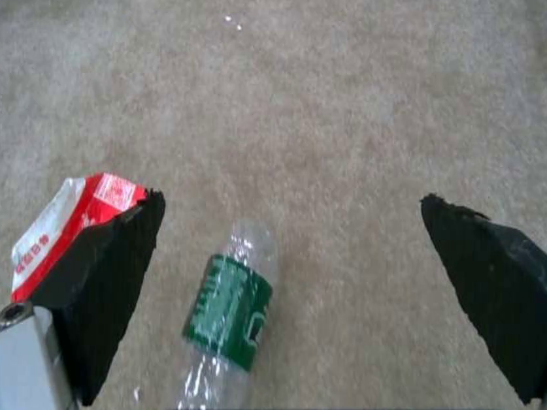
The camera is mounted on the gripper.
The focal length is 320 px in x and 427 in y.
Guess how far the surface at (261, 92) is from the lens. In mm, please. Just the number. 424
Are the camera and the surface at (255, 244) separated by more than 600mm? No
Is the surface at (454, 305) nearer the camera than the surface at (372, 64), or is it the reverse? surface at (454, 305)
